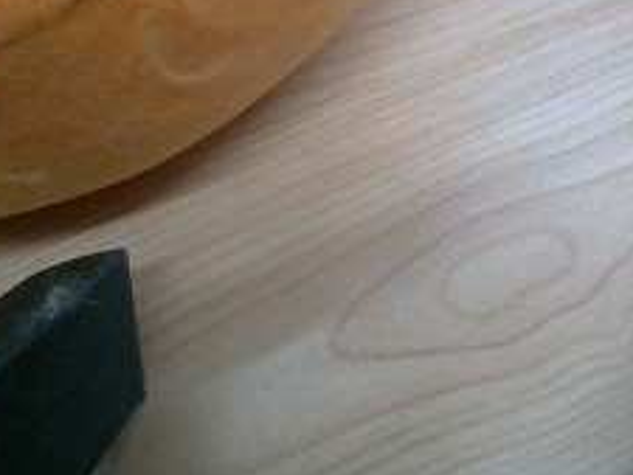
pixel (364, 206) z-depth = 109 mm
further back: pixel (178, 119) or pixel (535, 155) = pixel (535, 155)
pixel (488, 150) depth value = 112 mm
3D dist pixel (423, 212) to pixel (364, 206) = 11 mm
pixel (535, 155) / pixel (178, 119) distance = 65 mm
